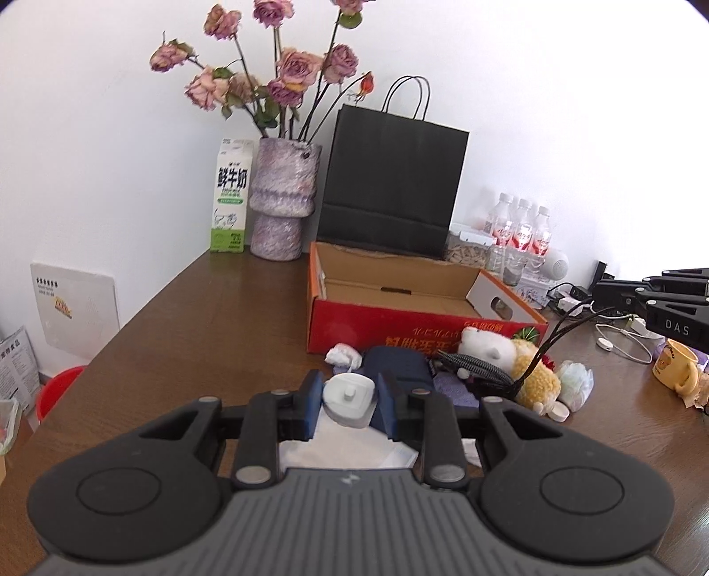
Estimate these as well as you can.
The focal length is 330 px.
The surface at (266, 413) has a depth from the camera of 86 mm.
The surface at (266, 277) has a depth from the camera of 567 mm.
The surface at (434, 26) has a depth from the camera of 552 mm.
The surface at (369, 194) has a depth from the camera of 609 mm.
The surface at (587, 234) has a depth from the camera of 757 mm.
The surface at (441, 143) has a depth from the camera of 568 mm.
